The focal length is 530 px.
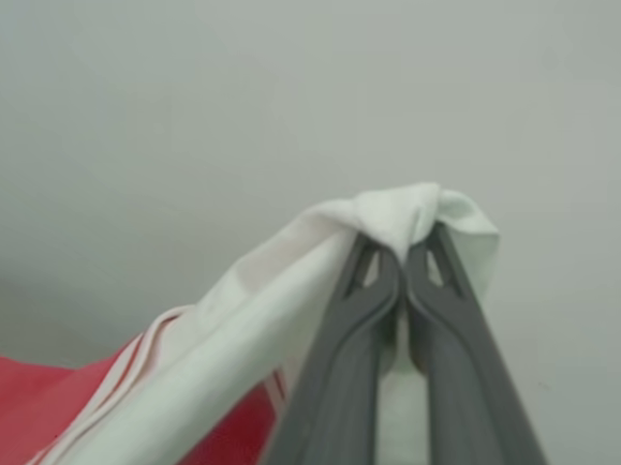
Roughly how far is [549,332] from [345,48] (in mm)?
395

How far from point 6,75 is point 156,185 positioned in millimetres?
277

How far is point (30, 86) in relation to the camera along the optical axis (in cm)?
77.4

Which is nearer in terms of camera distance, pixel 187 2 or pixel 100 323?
pixel 187 2

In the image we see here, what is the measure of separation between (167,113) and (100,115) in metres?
0.109

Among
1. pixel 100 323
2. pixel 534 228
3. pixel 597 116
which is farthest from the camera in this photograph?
pixel 100 323

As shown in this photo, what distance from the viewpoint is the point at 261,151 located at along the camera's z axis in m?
0.652

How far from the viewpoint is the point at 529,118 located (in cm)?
50.6

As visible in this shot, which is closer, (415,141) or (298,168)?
(415,141)

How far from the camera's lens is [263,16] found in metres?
0.598

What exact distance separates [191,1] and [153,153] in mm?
203

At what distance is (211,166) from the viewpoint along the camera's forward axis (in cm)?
68.9

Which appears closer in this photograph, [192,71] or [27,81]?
[192,71]

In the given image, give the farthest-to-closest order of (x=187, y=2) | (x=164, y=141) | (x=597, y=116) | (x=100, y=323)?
(x=100, y=323), (x=164, y=141), (x=187, y=2), (x=597, y=116)

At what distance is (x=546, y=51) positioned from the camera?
1.574ft

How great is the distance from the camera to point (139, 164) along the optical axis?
736 millimetres

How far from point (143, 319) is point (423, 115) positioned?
1.693 ft

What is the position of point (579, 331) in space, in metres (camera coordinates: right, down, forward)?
(0.298, 0.112, 0.553)

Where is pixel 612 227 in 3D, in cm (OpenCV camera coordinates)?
(31.3, -0.4, 50.3)

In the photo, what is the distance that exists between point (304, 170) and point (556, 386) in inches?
15.39

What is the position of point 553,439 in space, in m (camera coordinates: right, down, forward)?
(0.288, 0.249, 0.604)

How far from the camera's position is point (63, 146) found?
2.565 feet

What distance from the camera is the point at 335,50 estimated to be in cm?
57.4
